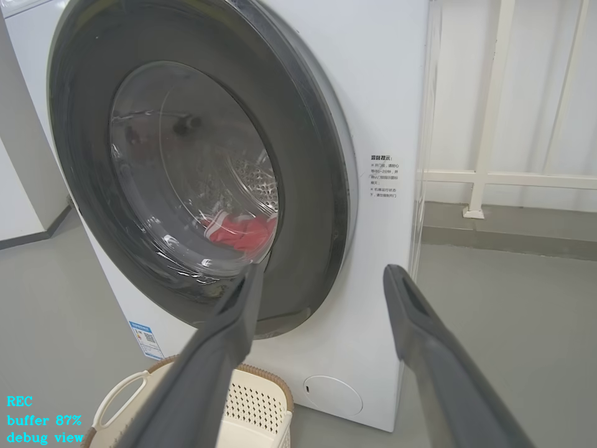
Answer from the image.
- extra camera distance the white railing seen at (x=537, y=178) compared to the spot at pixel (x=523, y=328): 213 millimeters
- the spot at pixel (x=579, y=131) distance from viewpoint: 846 millimeters
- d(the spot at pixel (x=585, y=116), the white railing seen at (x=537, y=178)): 210 millimeters
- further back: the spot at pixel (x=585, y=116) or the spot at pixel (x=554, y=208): the spot at pixel (x=554, y=208)
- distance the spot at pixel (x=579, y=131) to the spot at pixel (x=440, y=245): 538 millimeters
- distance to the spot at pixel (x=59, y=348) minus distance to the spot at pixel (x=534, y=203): -242 millimeters
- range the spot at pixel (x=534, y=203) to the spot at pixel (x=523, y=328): 551 millimeters
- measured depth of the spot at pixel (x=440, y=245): 1067 millimeters
